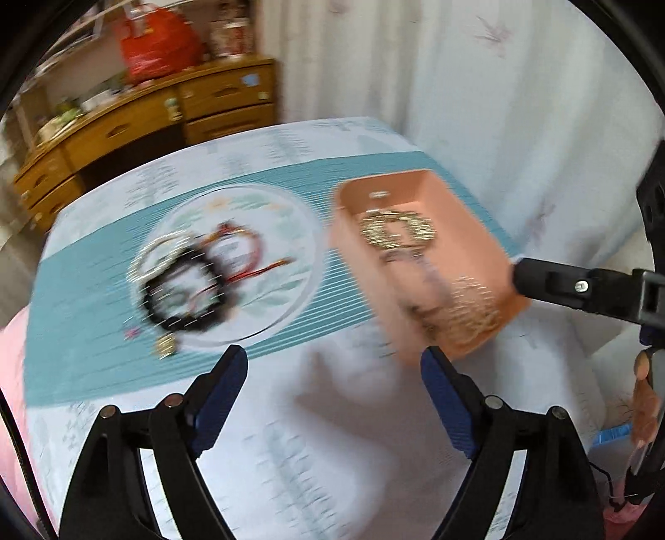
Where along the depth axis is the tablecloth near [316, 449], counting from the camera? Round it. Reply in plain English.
14 cm.
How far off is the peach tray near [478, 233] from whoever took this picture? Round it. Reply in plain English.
Roughly 21 cm from the viewpoint.
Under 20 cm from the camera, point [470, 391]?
Yes
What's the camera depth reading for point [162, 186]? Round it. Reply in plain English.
Close to 28 cm.
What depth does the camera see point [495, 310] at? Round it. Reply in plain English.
Around 20 cm.
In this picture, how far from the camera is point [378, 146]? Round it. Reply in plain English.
36 cm.
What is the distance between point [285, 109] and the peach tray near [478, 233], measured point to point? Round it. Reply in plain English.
Best guess: 80 cm.
